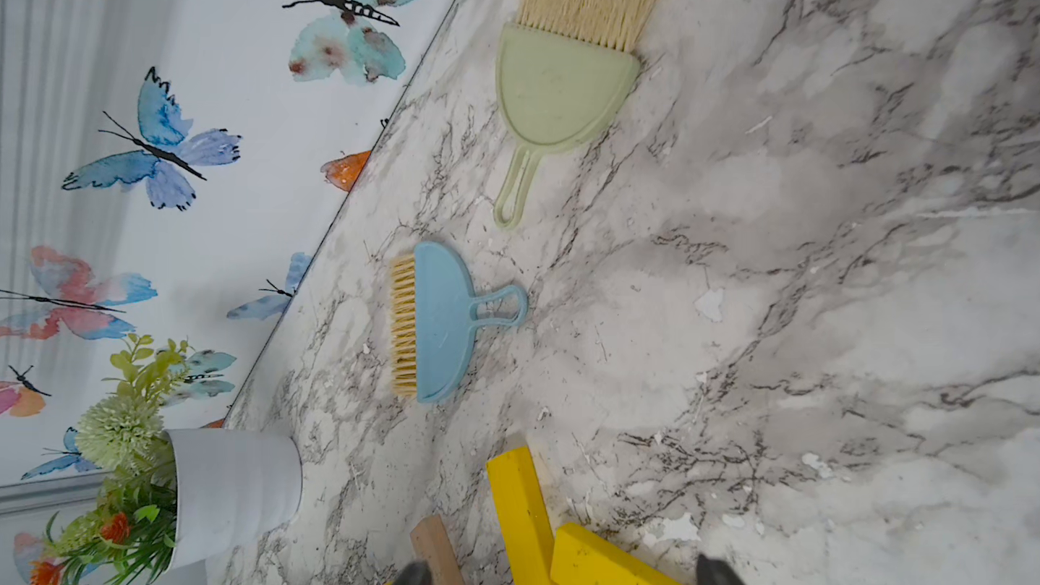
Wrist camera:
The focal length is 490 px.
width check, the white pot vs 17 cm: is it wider Nope.
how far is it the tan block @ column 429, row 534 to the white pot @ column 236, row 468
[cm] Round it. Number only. 25
